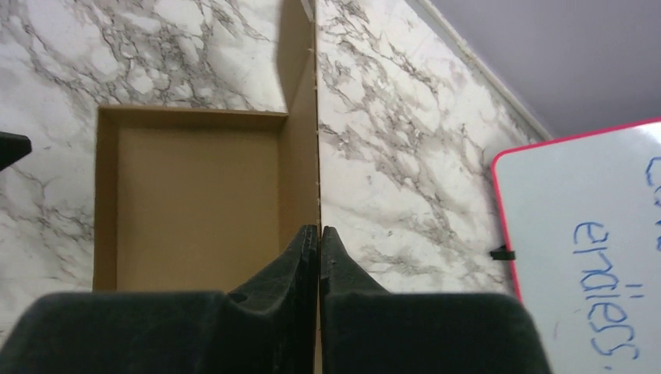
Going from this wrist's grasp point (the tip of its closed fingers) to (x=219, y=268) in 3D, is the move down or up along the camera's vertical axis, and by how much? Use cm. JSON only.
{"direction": "down", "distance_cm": 7.4}

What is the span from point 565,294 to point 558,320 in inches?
1.58

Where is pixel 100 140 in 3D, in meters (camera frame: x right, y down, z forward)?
(-0.242, -0.050, 0.350)

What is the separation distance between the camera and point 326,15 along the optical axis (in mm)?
459

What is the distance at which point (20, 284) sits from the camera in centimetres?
33.6

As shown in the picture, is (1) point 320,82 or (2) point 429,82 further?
(2) point 429,82

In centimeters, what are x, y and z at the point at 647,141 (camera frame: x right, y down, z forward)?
(38.1, -5.8, 40.5)

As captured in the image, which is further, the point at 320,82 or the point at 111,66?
the point at 320,82

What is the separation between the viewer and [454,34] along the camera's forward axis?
524 mm

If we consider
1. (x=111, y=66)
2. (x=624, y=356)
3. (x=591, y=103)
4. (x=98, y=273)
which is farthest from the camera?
(x=591, y=103)

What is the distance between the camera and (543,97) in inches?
21.04

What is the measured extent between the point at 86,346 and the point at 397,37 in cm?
53.1

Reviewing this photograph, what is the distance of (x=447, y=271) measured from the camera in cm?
48.9

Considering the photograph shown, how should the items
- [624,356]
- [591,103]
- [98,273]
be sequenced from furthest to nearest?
1. [591,103]
2. [624,356]
3. [98,273]

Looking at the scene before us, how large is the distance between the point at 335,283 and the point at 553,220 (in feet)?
1.60

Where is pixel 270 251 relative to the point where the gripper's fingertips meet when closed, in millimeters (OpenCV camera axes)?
(-71, 57, 262)

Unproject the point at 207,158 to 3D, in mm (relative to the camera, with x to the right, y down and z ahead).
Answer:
(-147, -36, 397)

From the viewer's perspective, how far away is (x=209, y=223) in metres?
0.39

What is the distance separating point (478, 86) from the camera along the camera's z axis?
20.89 inches

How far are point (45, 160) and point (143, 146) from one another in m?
0.09

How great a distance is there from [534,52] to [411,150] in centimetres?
22.8

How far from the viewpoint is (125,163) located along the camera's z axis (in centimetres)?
37.1

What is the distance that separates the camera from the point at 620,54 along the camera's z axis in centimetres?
41.3

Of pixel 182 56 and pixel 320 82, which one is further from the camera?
pixel 320 82

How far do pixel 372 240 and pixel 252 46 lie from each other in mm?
295

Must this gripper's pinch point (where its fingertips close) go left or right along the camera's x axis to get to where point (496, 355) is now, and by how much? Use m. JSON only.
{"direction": "right", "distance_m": 0.019}

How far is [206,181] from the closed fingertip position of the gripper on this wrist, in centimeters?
28.5
